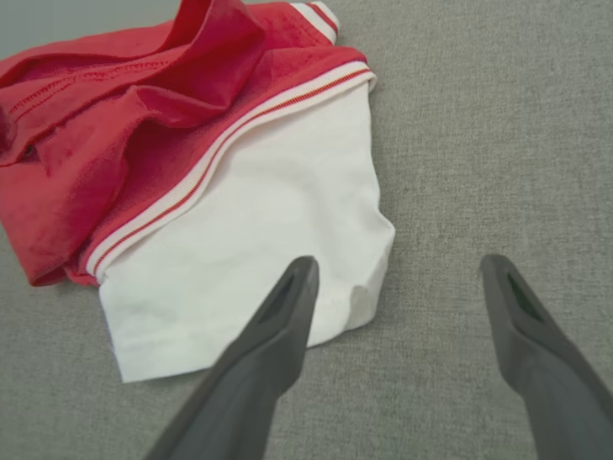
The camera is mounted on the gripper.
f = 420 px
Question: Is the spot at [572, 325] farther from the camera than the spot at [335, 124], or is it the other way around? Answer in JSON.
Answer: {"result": "spot at [335, 124]"}

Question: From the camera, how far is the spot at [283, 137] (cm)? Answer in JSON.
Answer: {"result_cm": 18.5}

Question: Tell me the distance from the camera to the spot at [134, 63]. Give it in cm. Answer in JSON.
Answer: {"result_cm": 20.6}

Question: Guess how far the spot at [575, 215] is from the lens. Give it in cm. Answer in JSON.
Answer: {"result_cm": 12.3}

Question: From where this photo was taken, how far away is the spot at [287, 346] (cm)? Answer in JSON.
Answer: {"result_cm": 8.3}

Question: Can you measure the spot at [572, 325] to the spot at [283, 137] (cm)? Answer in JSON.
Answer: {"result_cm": 13.4}

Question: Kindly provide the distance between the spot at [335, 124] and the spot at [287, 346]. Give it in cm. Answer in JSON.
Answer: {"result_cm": 11.6}

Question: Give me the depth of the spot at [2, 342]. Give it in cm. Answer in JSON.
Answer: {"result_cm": 23.2}

